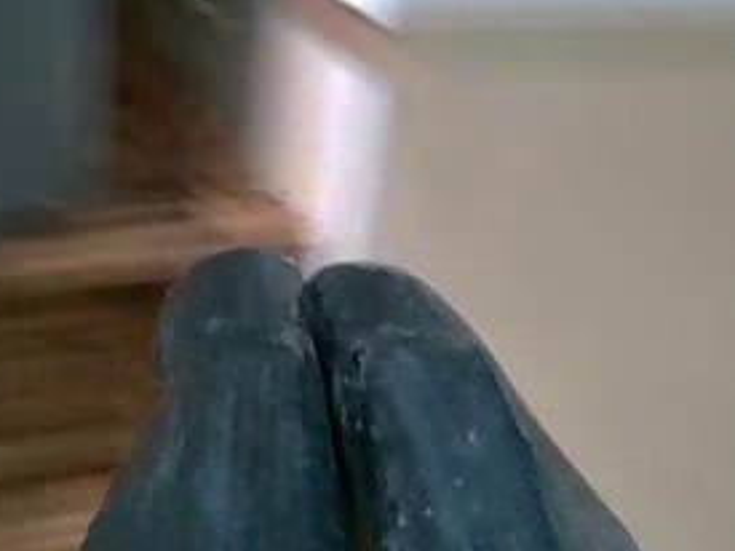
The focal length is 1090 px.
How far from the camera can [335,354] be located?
0.080 meters

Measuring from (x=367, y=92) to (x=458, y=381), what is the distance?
425mm

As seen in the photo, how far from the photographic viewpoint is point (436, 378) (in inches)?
2.88

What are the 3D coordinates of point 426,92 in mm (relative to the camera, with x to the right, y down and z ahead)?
(26, -85, 504)

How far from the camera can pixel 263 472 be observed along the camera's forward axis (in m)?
0.065

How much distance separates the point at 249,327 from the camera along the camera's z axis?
0.080 metres

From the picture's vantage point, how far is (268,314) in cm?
8.2

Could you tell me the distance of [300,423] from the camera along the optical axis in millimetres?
71

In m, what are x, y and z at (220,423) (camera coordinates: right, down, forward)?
(-0.010, 0.009, 0.069)

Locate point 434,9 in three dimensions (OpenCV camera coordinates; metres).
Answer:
(0.028, -0.118, 0.481)

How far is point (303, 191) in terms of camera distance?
21.09 inches

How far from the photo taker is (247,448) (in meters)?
0.067

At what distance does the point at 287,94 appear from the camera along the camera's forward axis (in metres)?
0.536
